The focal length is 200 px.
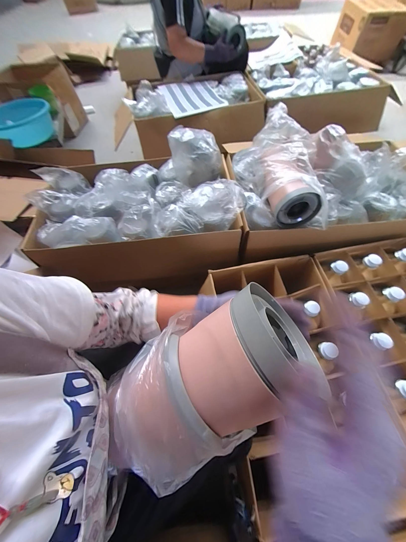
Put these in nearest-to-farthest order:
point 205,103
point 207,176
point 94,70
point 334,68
point 207,176, point 205,103, point 334,68, point 94,70

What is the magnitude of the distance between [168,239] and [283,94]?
48.08 inches

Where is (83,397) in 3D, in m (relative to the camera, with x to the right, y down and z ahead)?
(-0.141, 0.149, 0.234)

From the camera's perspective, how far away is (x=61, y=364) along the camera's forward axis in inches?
9.40

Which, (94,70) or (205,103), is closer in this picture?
(205,103)

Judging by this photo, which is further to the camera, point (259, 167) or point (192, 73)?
point (192, 73)

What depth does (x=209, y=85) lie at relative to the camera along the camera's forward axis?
1.273m

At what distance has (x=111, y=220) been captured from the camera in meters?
0.725

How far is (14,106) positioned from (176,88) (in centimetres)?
80.6

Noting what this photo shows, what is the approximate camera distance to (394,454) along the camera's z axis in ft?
0.343

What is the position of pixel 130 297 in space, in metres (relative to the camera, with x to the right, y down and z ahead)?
(-0.135, 0.050, 0.371)

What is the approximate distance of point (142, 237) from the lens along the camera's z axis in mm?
681

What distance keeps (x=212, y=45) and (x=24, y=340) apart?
1.806m

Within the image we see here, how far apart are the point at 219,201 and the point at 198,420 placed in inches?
22.30

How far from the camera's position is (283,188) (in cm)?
63.2

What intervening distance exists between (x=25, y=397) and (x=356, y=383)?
270 millimetres

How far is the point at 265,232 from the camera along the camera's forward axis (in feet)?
2.209

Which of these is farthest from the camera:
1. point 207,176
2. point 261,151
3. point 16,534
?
point 207,176

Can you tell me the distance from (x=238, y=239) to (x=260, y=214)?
11.2cm

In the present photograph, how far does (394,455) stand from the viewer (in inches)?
4.12

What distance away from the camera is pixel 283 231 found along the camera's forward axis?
2.206 feet

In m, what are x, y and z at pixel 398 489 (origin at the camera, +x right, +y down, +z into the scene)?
(0.404, 0.450, 0.410)

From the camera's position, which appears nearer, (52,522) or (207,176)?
(52,522)
